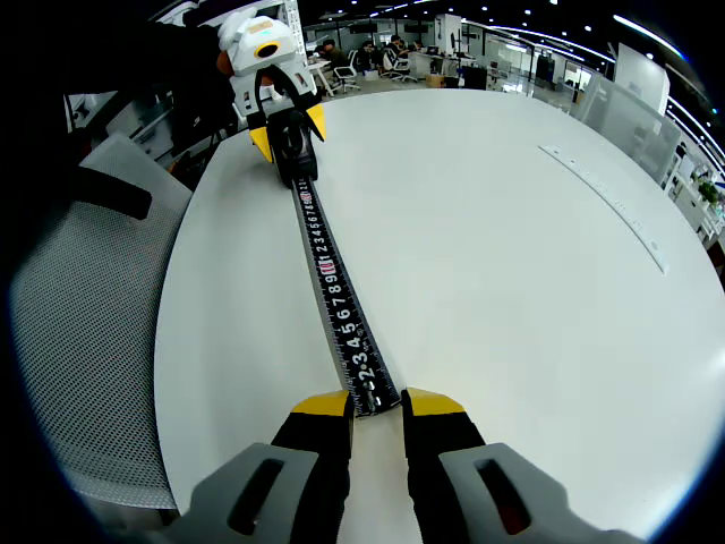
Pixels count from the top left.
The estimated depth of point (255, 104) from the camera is 20 centimeters.
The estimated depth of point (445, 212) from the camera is 21 centimeters.
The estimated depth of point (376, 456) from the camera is 11 centimeters.
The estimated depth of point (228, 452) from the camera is 11 centimeters.
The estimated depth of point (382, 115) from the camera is 39 centimeters.
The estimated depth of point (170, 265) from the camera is 21 centimeters.
